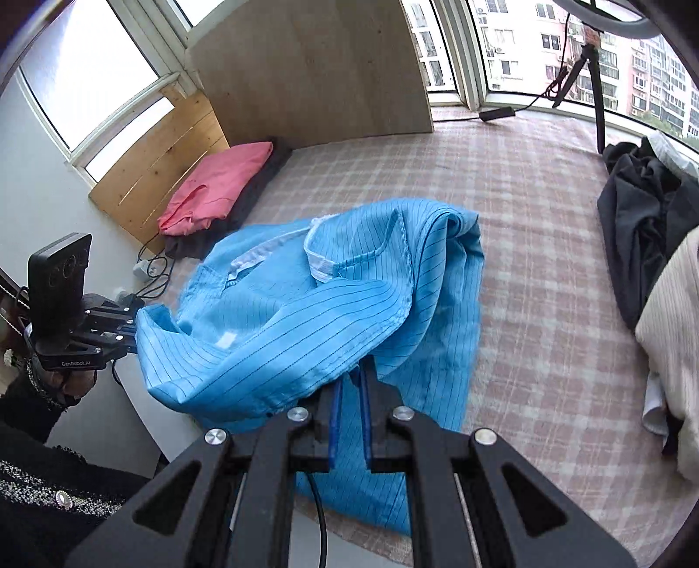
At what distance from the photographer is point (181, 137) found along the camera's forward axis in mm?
542

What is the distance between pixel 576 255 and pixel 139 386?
0.64 meters

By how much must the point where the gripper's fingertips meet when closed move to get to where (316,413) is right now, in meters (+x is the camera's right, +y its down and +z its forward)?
(-0.012, 0.004, -0.047)

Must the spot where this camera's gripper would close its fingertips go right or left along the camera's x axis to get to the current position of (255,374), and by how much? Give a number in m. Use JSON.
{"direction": "left", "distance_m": 0.036}

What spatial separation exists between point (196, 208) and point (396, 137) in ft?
1.25

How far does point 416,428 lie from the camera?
0.07 metres

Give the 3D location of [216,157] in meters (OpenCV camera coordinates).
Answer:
(-0.309, -0.309, 0.510)

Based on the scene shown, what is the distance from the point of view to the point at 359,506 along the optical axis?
0.499 ft

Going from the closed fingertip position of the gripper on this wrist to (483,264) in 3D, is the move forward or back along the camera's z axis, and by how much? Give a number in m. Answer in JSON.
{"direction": "forward", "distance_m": 0.104}

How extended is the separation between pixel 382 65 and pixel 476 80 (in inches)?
7.61

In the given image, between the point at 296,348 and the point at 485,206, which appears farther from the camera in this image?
the point at 485,206

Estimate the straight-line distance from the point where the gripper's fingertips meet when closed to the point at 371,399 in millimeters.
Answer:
42

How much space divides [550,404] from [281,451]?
0.660 feet

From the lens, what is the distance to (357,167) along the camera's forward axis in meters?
0.40

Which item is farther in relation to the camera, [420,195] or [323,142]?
[323,142]

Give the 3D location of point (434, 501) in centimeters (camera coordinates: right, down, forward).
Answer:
(1.9, 4.7, 4.4)

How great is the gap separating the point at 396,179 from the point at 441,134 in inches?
5.99

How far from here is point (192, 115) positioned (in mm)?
554

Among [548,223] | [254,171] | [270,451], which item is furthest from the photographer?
[254,171]

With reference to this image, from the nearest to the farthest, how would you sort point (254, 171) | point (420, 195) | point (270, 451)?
1. point (270, 451)
2. point (420, 195)
3. point (254, 171)

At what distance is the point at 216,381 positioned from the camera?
0.09 metres

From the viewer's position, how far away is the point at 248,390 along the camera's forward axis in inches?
3.60

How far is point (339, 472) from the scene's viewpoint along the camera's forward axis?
16.8 cm

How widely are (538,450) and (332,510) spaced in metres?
0.17

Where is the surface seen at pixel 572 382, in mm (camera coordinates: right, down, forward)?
(179, 73, 151)

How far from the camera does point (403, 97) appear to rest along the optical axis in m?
0.37

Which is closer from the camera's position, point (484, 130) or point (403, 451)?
point (403, 451)
